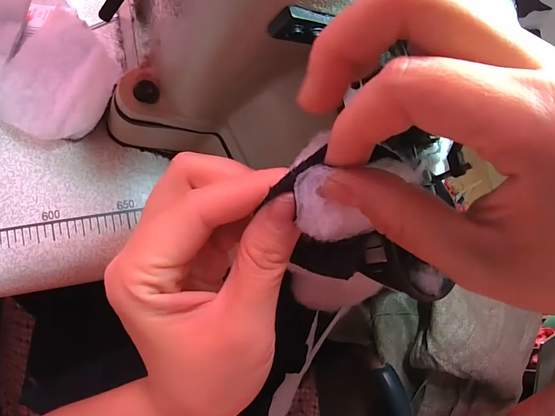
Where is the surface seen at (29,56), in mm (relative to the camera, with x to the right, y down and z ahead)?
(-158, -104, 190)

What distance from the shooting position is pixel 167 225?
120 millimetres

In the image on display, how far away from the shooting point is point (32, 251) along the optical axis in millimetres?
192

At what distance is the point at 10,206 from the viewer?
0.188 metres

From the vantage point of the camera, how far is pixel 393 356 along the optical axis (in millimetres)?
467

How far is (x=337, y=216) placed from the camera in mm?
118

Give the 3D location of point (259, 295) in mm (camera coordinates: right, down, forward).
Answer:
(-6, 29, 124)

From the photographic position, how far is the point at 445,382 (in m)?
0.454

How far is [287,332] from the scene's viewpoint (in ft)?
1.046

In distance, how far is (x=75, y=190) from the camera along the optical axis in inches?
8.40

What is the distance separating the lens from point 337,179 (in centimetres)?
11.4
